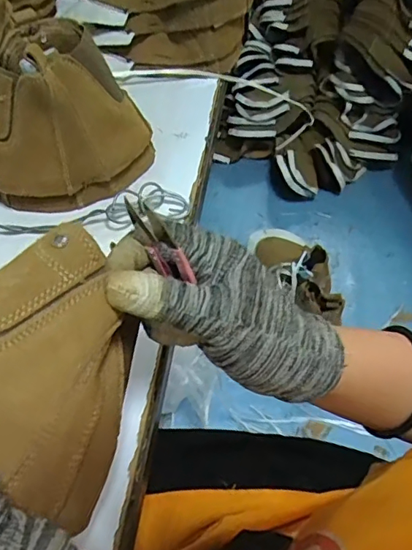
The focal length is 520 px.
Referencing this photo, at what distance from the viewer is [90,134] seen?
0.484 metres

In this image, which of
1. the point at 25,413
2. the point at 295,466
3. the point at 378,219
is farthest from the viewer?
the point at 378,219

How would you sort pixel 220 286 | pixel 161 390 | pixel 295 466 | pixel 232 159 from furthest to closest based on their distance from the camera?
pixel 232 159, pixel 295 466, pixel 161 390, pixel 220 286

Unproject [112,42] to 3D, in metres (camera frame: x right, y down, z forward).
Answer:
(-0.125, -0.309, 0.666)

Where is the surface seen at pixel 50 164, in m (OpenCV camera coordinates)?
(-0.148, -0.105, 0.486)

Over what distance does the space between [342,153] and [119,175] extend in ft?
4.293

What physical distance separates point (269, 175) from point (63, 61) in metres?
1.326

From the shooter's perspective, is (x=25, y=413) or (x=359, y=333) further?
(x=359, y=333)

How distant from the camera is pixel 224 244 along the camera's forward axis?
11.57 inches

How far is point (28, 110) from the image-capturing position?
0.447 m

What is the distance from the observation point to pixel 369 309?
1.404m

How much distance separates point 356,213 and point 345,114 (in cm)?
34.8

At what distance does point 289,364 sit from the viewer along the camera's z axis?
28.4 cm

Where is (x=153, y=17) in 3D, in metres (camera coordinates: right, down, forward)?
(-0.068, -0.337, 0.655)

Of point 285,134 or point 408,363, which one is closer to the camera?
point 408,363

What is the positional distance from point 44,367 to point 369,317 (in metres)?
1.257

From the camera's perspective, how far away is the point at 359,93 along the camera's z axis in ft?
5.387

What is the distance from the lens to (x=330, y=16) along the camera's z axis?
1.647m

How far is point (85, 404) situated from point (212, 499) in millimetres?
308

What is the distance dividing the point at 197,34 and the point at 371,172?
1.200 m

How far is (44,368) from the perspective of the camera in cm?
24.3

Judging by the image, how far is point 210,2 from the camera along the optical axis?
0.617 metres

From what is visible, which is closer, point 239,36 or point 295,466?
point 295,466
